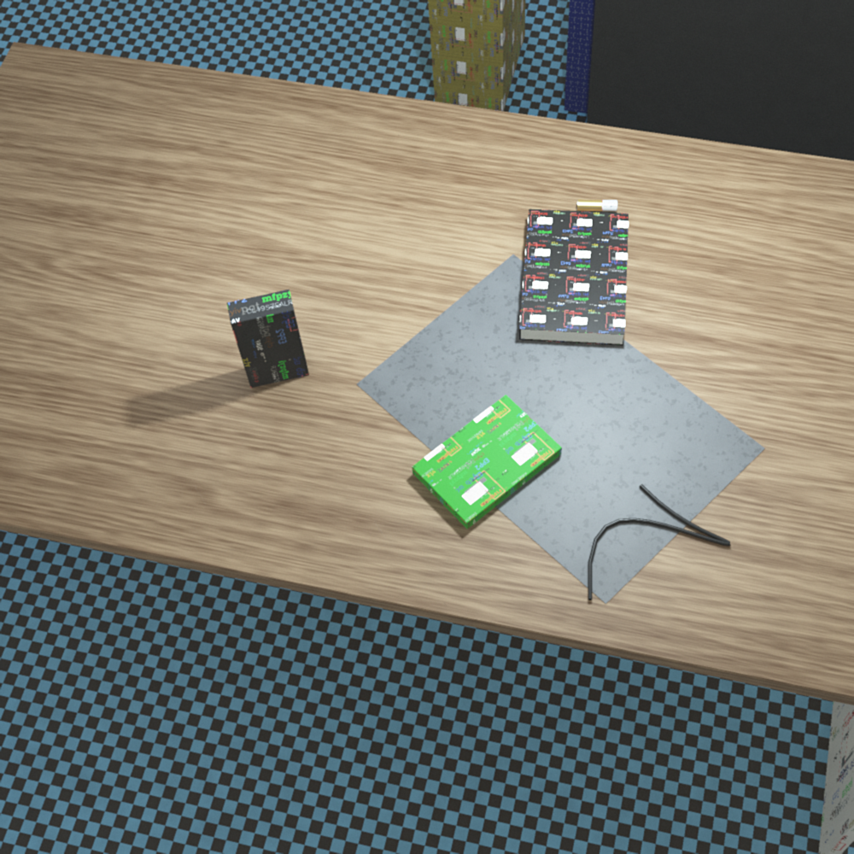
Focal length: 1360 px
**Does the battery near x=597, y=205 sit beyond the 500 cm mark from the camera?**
No.

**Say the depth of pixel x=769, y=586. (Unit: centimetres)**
Approximately 190 cm.

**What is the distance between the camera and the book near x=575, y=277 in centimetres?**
Approximately 214 cm.

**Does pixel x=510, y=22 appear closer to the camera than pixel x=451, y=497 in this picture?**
No.

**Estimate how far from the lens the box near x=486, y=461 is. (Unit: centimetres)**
Approximately 199 cm.

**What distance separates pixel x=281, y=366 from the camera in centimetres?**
Approximately 208 cm.

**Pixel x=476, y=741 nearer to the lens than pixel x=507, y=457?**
No.

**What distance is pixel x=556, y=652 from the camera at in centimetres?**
Approximately 275 cm.

